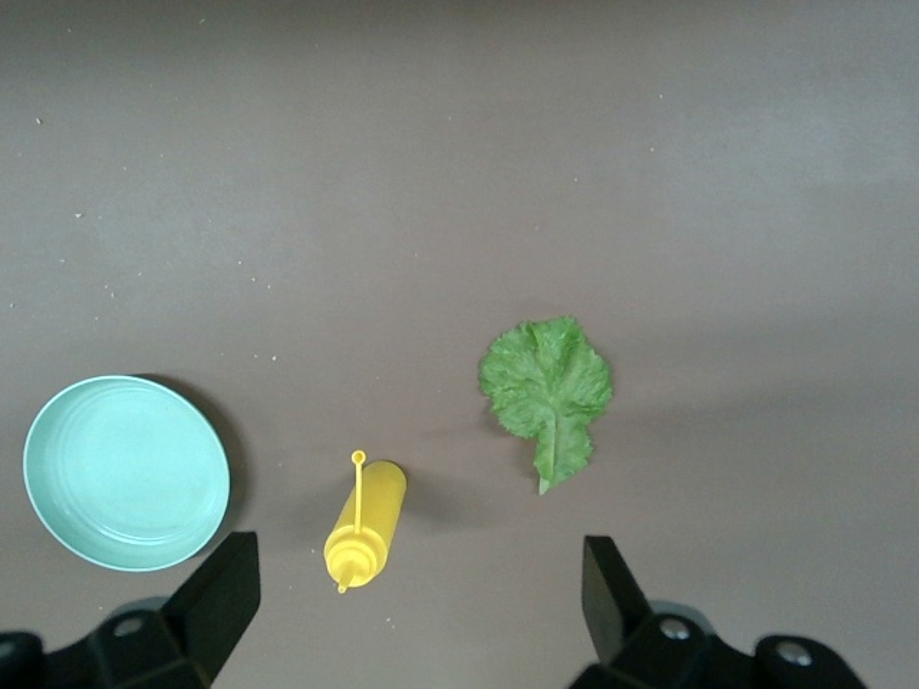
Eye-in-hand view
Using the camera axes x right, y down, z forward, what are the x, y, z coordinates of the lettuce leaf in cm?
(7.9, 3.4, 51.7)
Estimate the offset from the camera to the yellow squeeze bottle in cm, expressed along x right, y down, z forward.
(-7.8, 14.9, 40.2)
